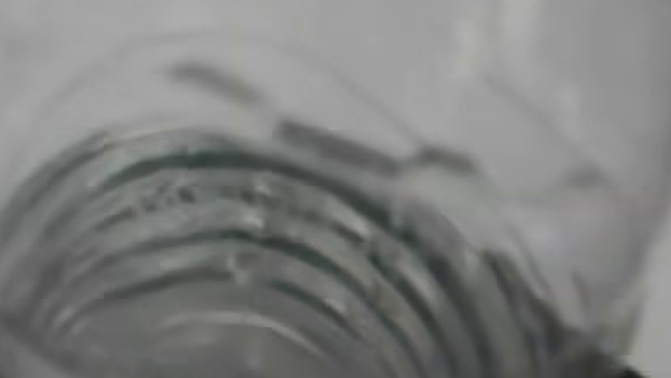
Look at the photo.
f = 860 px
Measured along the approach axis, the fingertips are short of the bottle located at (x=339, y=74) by 0.160 m.
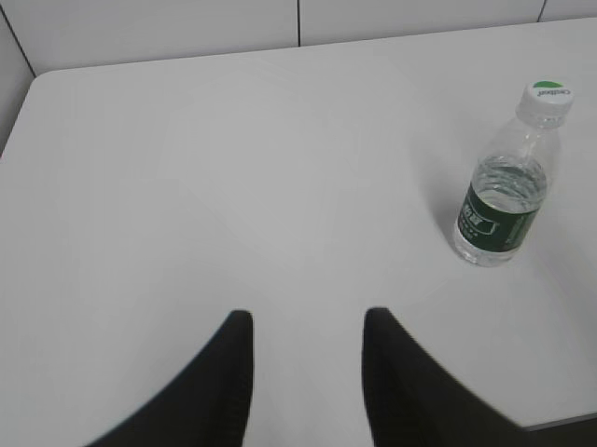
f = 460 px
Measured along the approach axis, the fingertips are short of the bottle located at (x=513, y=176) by 0.250 m.
